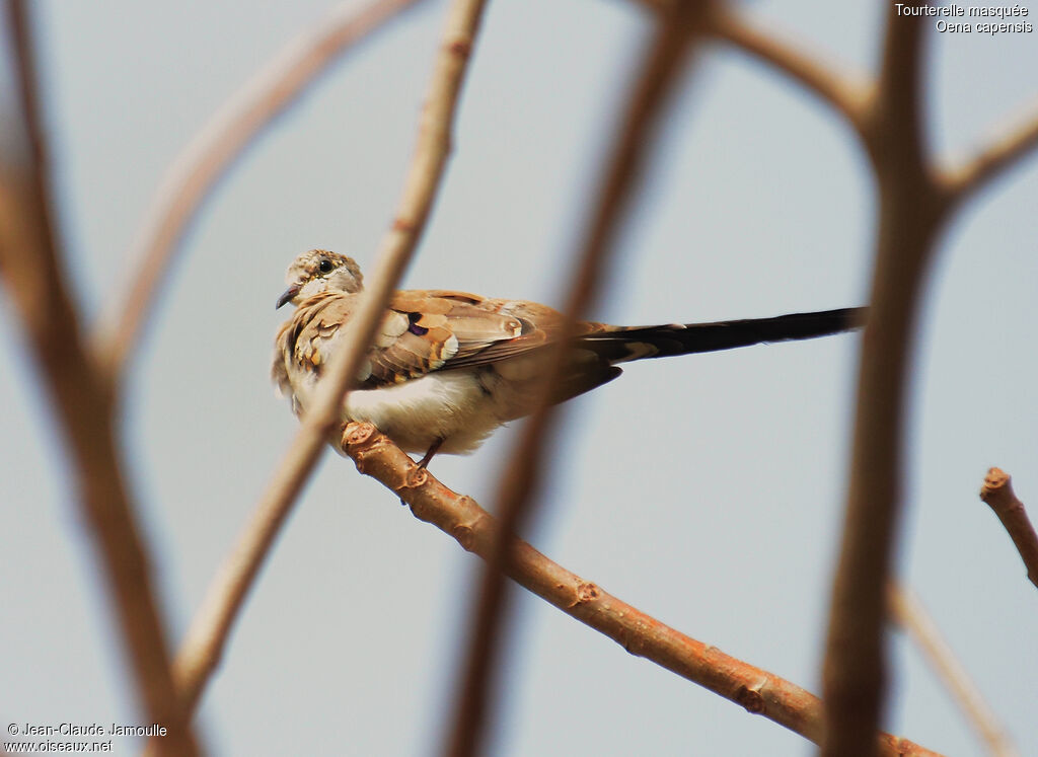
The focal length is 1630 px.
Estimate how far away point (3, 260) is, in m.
0.330
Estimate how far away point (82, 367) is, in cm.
33.1
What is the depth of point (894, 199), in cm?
34.6
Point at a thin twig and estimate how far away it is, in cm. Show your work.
Pixel: (592, 597)
Opposite edges: (343, 448), (928, 751)
Apparent span = √((928 − 343)² + (751 − 448)²) = 659 px
True span ≈ 22.5 cm
Depth = focal length × true span / apparent span = 1630 × 22.5 / 659 = 55.7 cm
